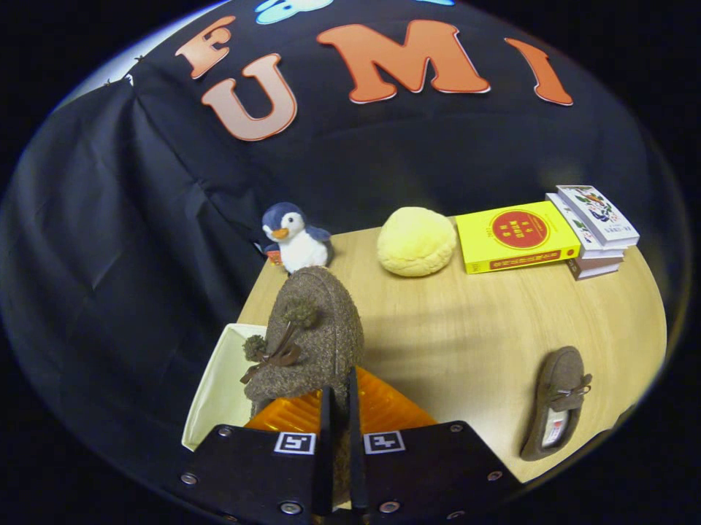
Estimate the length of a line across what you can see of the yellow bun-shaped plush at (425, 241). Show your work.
Real span ≈ 16.1 cm
Endpoints: (377, 241), (456, 241)
Span in the image = 456 − 377 = 79 px
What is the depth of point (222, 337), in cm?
32.3
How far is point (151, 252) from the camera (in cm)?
69.1
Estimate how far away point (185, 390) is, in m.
0.674
